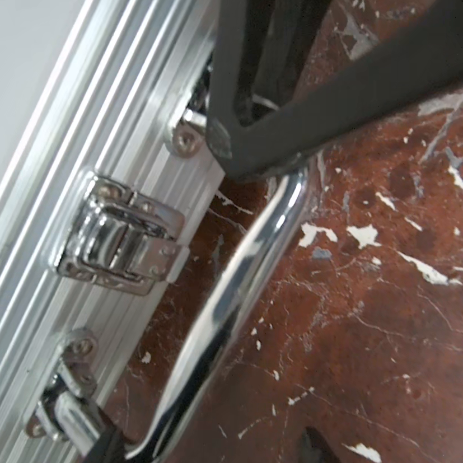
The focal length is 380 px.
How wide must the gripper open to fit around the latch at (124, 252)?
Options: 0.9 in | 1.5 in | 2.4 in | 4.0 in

1.5 in

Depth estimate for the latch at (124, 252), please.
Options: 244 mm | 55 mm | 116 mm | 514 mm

116 mm

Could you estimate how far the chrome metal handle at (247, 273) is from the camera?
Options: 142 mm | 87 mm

87 mm

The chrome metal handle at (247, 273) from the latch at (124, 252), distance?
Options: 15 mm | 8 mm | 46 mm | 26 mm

46 mm

